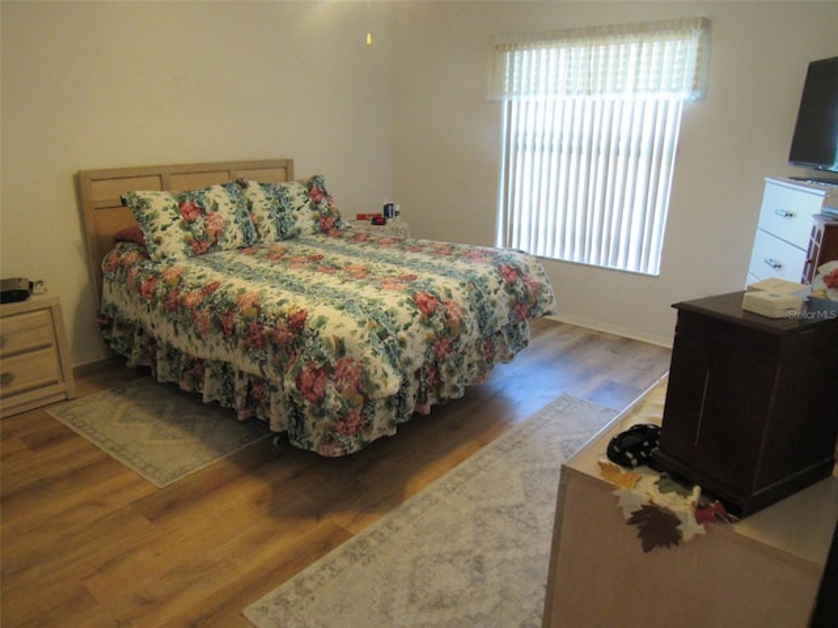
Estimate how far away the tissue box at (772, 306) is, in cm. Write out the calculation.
Edges: (742, 301), (801, 309)
Actual size ≈ 10.1 cm
Apparent size = sqrt((801 - 742)^2 + (309 - 301)^2) = 60 px
Focal length ≈ 580 px
Distance = focal length * actual size / apparent size = 580 * 10.1 / 60 = 97.6 cm
